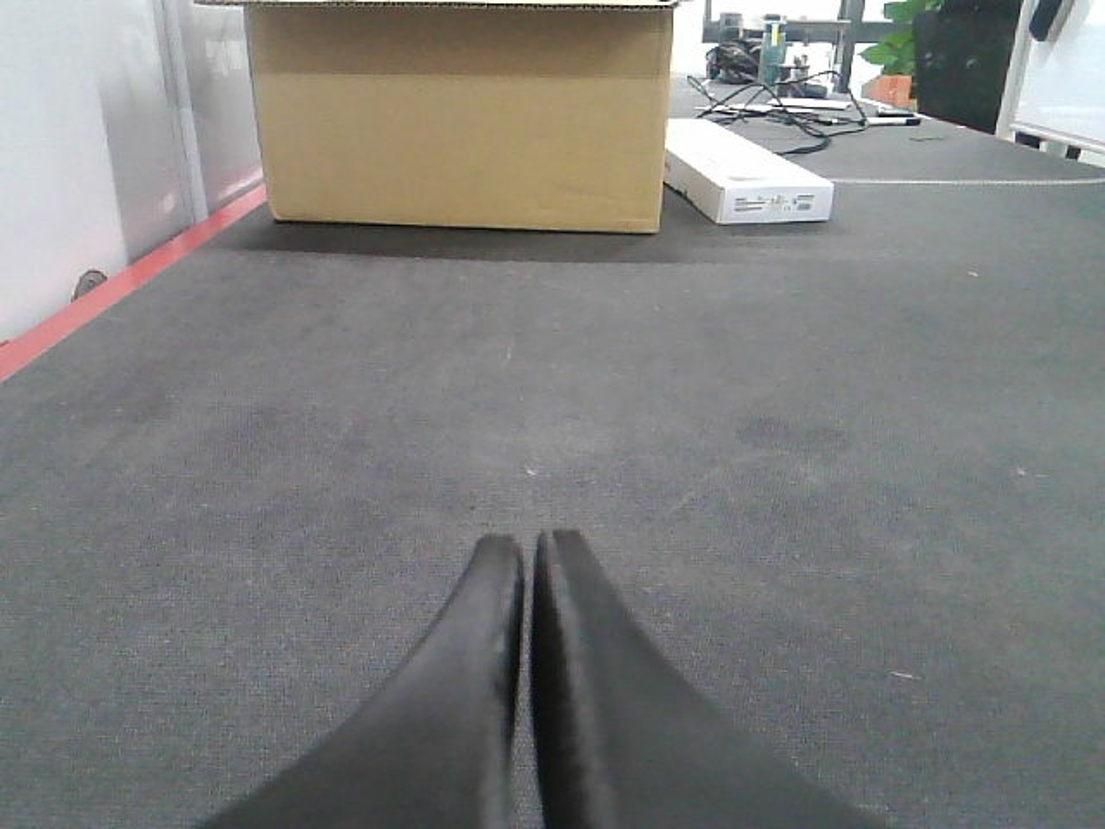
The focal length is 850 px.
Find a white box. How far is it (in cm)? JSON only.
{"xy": [734, 180], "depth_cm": 104.8}
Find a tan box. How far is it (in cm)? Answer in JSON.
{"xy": [470, 113], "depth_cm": 93.7}
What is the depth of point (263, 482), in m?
0.47
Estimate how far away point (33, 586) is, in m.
0.39
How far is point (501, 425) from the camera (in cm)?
53.7
